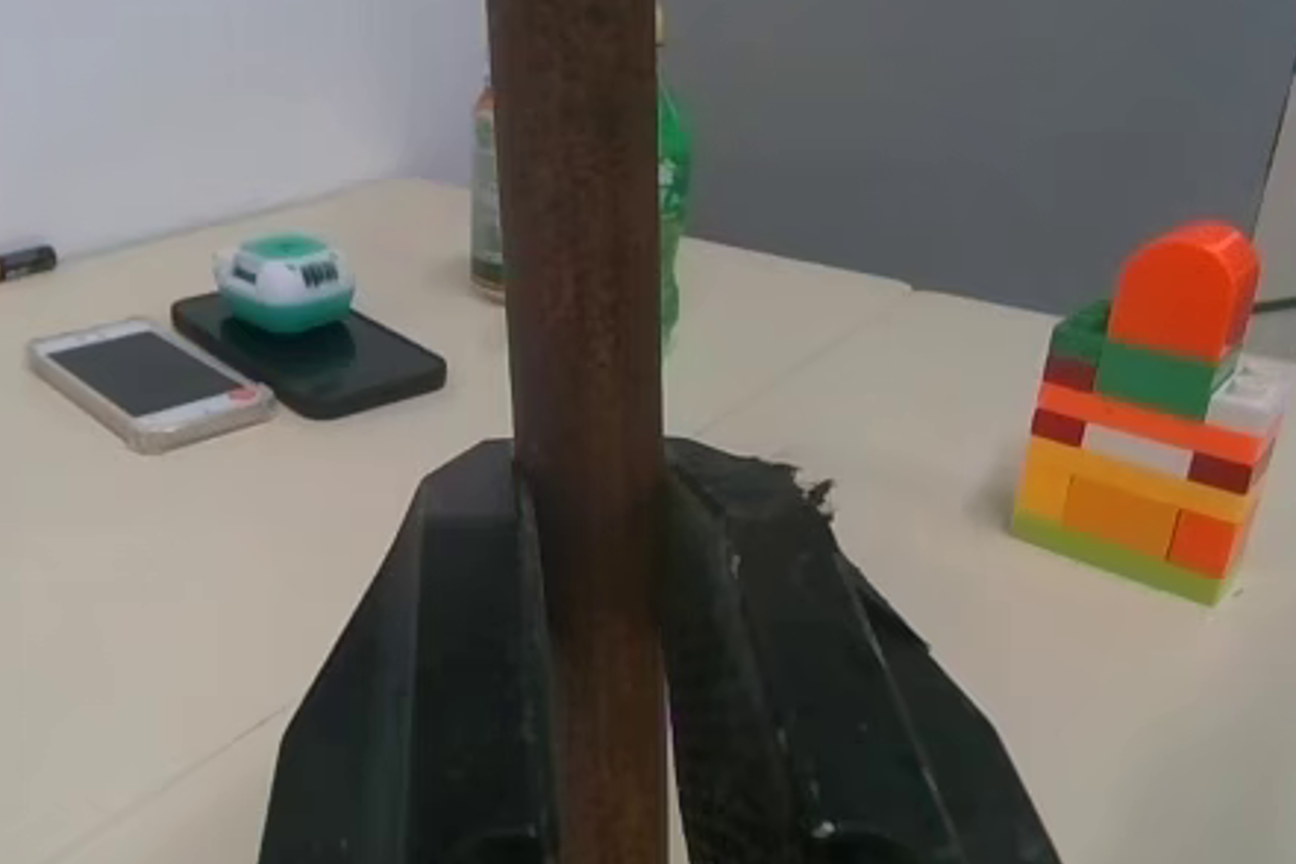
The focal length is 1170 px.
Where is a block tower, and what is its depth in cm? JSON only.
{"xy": [1153, 424], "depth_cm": 35.5}
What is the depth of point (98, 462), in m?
0.434
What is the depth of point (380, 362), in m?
0.512
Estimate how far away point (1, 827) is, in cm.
25.8
